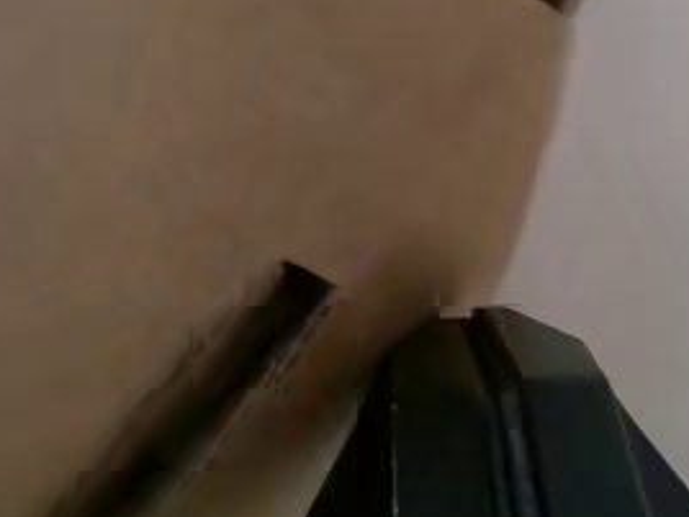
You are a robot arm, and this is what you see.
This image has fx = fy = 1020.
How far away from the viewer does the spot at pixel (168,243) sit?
3 inches.
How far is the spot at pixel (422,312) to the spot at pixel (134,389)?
1 inch.
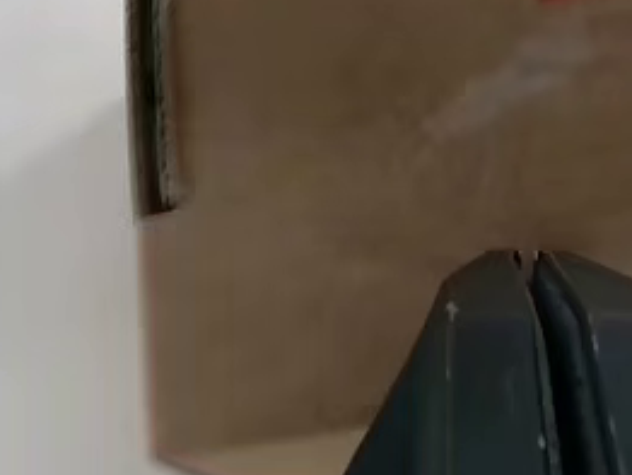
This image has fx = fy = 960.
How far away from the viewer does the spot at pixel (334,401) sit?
4 inches.
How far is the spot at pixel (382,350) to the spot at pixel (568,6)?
2 inches.
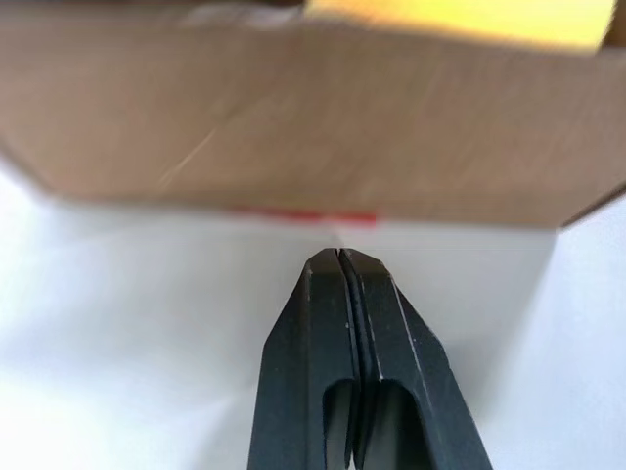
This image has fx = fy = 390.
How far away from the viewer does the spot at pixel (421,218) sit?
4 inches.
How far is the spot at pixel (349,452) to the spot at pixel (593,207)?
3 inches.
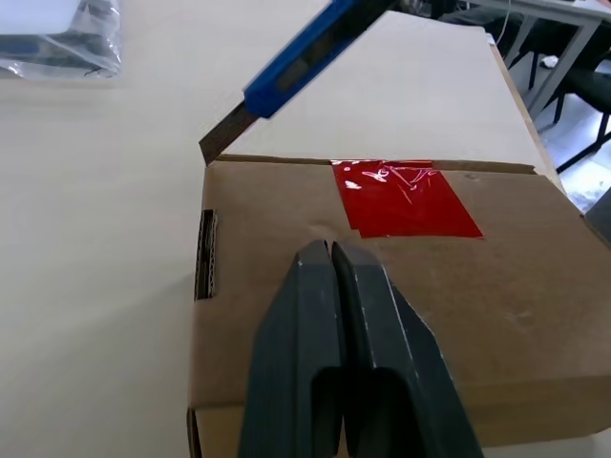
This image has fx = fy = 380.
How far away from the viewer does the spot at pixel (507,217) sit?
5 inches.
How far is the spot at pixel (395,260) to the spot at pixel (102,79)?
10 inches.
